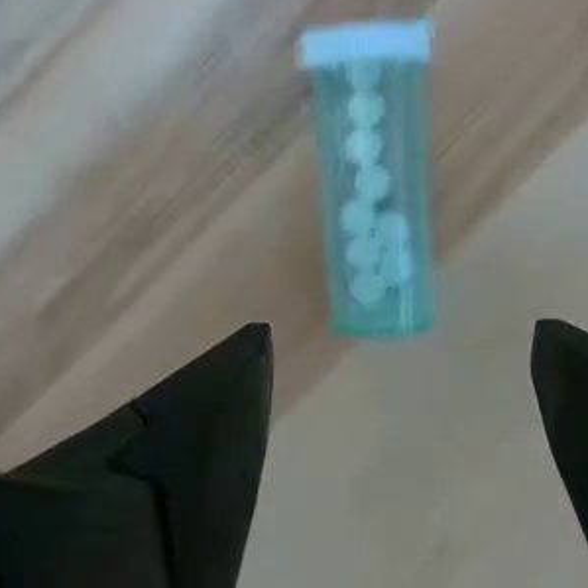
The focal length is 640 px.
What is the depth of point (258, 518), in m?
0.157
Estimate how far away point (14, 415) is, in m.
0.150
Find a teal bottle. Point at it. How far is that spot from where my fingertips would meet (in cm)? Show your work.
Where the fingertips would meet: pixel (403, 352), depth ≈ 11.0 cm
Teal bottle: pixel (374, 176), depth ≈ 13.0 cm
Forward = object depth - fingertip depth = 13.0 - 11.0 = 2.0 cm
Right of the fingertips ≈ -0.4 cm
Down from the fingertips ≈ -3.2 cm
Straight-line distance = √(forward² + right² + down²) = √(2.0² + (-0.4)² + (-3.2)²) = 3.8 cm
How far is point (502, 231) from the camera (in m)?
0.151
